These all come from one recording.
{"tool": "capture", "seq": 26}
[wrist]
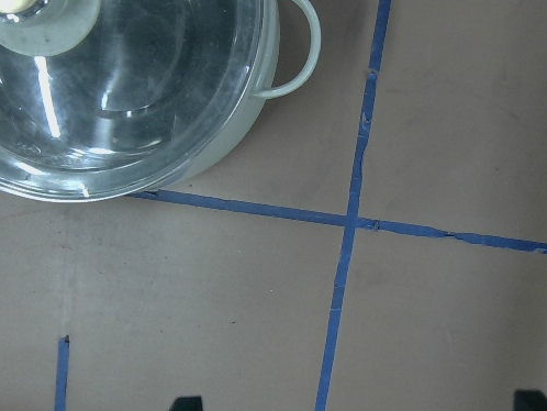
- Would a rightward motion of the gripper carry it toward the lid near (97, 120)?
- no
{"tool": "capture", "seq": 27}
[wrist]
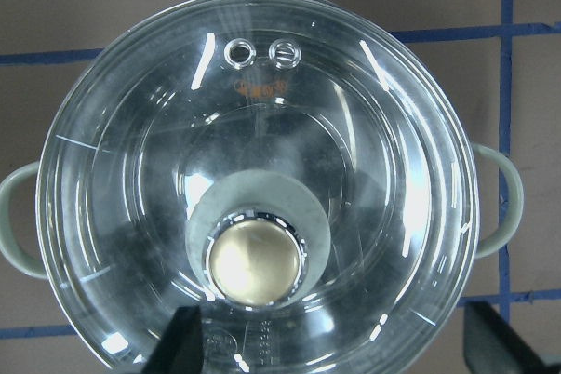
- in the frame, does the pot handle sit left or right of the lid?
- left
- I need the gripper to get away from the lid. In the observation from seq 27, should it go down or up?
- down
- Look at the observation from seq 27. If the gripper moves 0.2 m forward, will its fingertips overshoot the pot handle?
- yes
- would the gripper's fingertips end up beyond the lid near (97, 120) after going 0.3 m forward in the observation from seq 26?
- yes
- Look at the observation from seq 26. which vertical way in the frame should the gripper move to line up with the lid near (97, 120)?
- up
